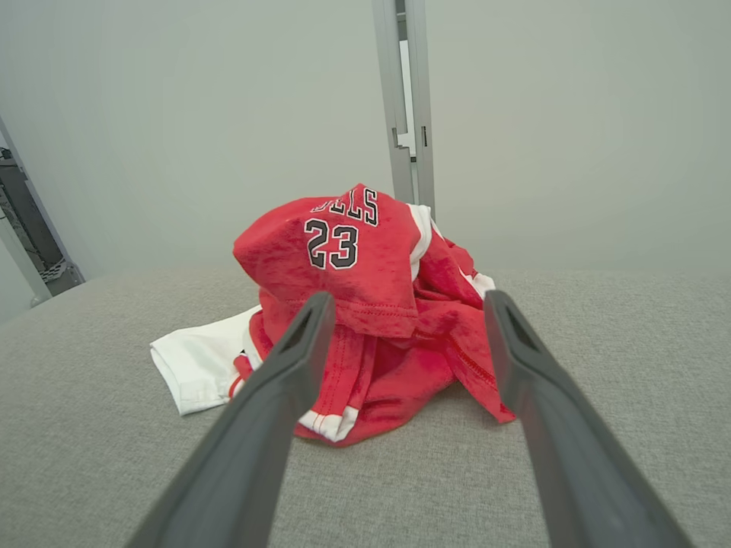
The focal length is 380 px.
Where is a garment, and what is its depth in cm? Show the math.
Position in the image: (355, 246)
Edge pixels: (345, 194), (381, 432)
Size in pixels = √((381 − 345)² + (432 − 194)²) = 241 px
Physical size ≈ 15.6 cm
Depth = focal length × physical size / size in pixels = 380 × 15.6 / 241 = 24.6 cm
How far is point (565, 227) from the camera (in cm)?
67.6
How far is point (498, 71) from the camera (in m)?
0.592
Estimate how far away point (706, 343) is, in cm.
29.0
